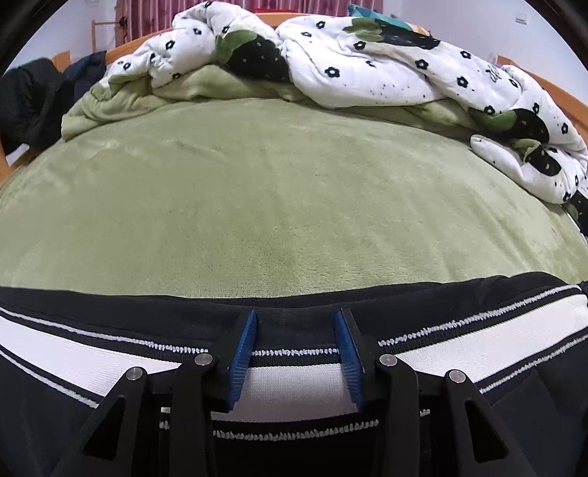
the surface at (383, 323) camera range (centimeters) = 11.3
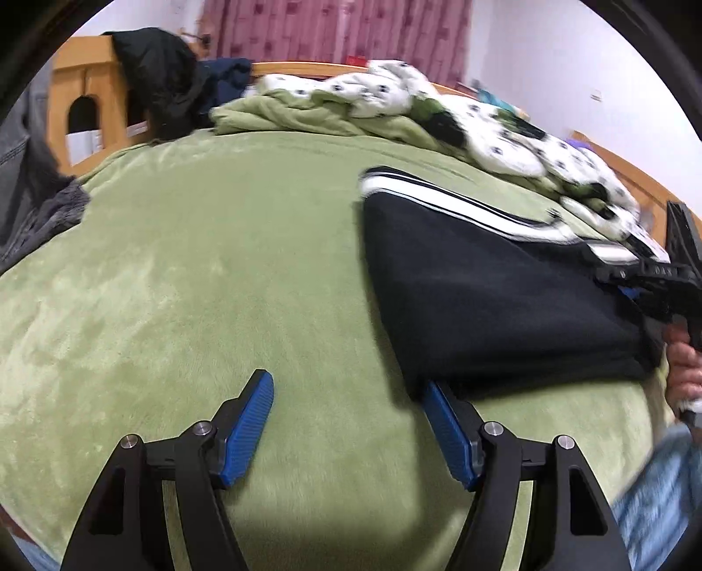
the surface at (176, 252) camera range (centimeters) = 18.4
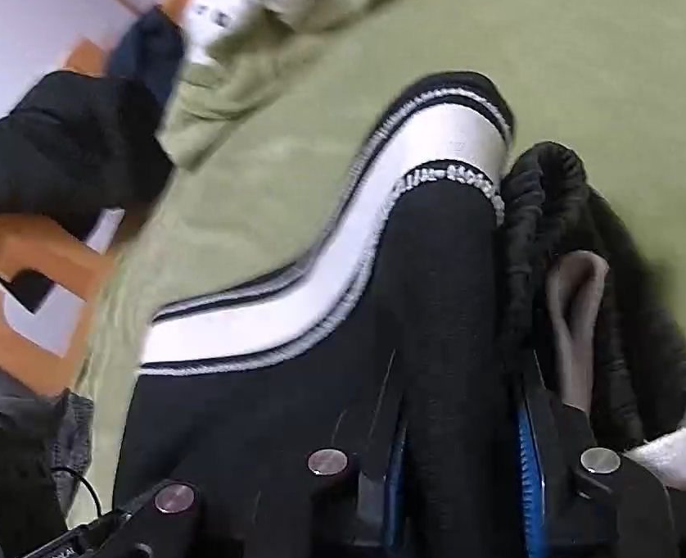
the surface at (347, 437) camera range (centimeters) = 9.0
